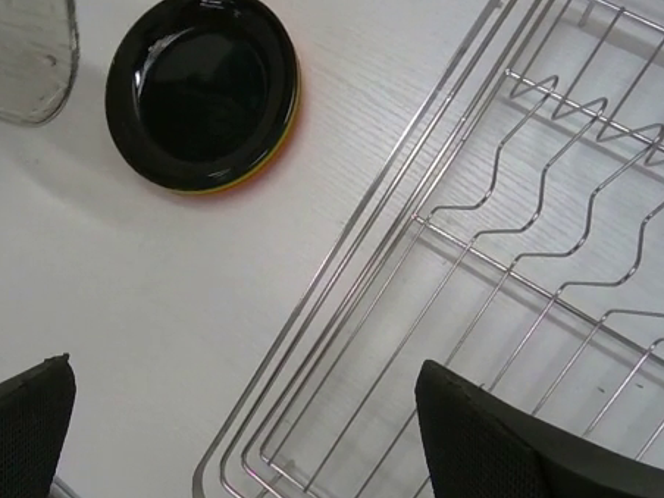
If I add a logo on one half, which half keeps it off the black plate at 203,78, left or right? right
To centre the rack at 539,241 in a zoomed-in view, which direction should the image itself be dragged, left or right? left
